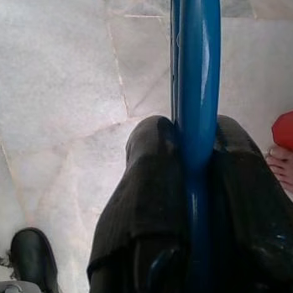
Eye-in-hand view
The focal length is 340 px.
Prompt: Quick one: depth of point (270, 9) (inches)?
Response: 30.6 in, roughly.

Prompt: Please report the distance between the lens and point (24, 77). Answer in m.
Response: Roughly 0.640 m from the viewpoint.

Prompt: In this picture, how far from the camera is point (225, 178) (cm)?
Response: It's 6.5 cm away.

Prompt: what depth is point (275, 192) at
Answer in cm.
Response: Roughly 6.3 cm.

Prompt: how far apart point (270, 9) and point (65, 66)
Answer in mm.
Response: About 484 mm.

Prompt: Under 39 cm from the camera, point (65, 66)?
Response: no

